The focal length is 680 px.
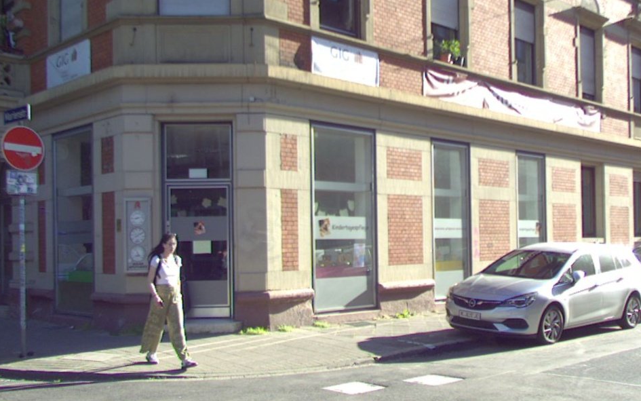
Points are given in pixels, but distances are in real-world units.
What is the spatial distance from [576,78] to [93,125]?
12504 mm

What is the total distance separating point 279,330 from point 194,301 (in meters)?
1.62

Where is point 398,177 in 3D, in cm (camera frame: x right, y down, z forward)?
(155, -44, 1334)

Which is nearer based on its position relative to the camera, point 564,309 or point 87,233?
point 564,309

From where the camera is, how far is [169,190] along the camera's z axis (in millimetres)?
11610

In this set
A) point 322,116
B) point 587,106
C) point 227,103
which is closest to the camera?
point 227,103

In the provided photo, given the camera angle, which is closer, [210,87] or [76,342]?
[76,342]

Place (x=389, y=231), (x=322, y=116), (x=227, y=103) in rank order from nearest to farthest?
(x=227, y=103) < (x=322, y=116) < (x=389, y=231)

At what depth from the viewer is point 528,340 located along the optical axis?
32.5ft

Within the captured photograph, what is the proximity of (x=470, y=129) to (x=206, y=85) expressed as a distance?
630cm

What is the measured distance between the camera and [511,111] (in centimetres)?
1562

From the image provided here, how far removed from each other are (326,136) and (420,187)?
2.18 metres

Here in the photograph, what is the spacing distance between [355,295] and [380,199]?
1.88m

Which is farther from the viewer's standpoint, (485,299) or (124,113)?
(124,113)

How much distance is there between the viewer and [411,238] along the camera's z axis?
44.3 feet

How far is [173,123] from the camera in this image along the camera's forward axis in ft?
39.9

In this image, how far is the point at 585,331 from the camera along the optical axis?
1085 cm

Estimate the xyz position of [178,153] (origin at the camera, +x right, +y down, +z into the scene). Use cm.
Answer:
(-320, -102, 1568)

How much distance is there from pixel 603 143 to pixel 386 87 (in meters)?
8.91

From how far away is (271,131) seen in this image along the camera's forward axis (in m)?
11.4

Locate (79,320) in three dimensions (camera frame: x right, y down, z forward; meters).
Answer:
(-4.18, 2.04, 12.01)

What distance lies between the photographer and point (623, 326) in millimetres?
11326

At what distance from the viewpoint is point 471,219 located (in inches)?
581
